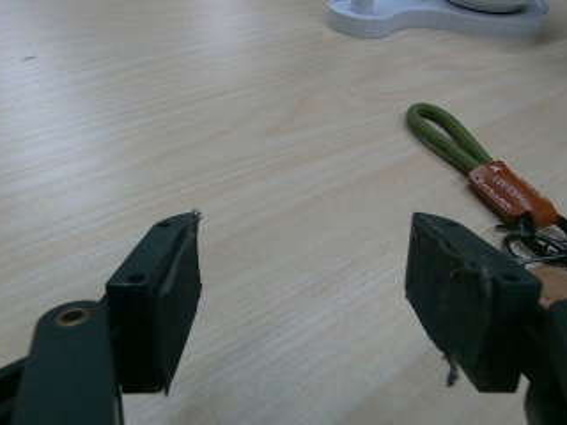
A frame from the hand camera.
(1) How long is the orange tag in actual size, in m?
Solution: Approx. 0.041 m
